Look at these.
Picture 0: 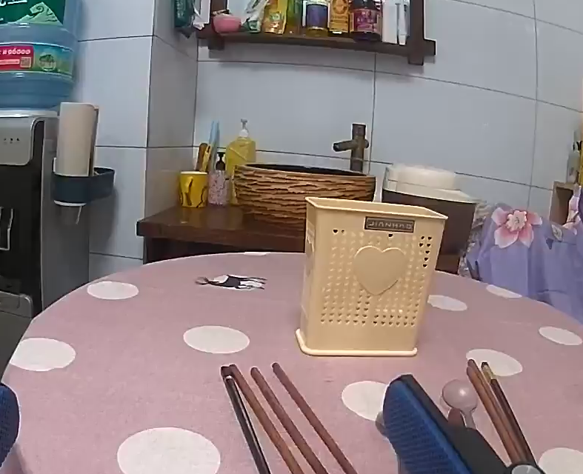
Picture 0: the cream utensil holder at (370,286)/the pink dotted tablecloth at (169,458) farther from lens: the cream utensil holder
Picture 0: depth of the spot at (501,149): 144.9 cm
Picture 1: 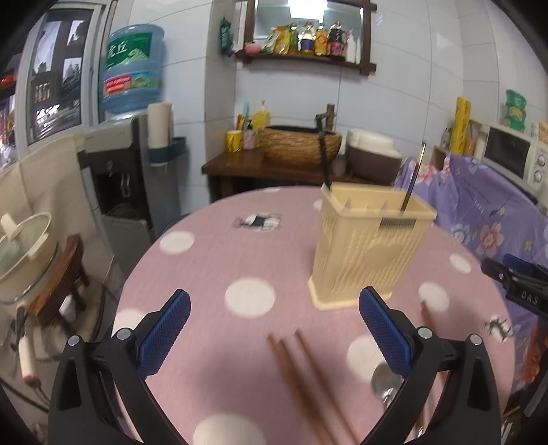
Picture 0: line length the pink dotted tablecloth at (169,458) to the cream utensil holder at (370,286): 26.5 cm
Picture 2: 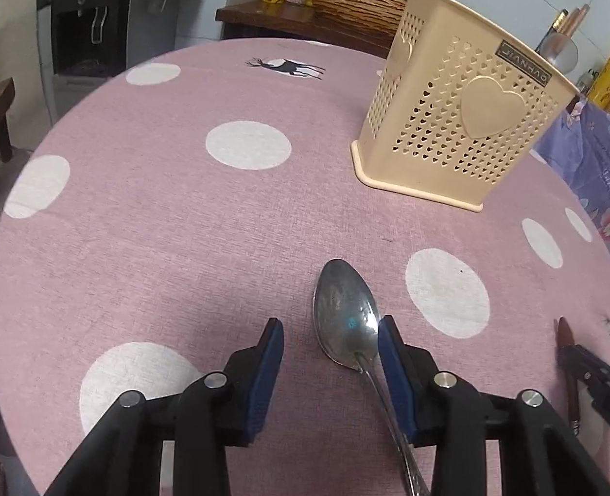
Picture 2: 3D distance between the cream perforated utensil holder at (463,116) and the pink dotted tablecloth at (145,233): 22.2 cm
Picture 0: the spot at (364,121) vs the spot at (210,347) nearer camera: the spot at (210,347)
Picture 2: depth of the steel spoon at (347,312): 14.3 cm
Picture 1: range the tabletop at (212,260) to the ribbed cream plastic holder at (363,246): 24.9 cm
